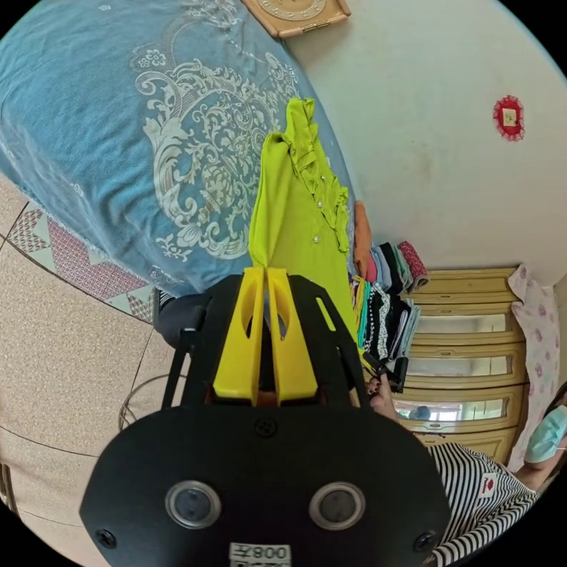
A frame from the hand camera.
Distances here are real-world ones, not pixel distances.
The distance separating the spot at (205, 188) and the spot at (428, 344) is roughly 266cm.
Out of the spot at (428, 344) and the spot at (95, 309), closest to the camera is the spot at (95, 309).
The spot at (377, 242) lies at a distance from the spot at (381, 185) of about 76cm.
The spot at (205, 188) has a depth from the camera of 34cm.
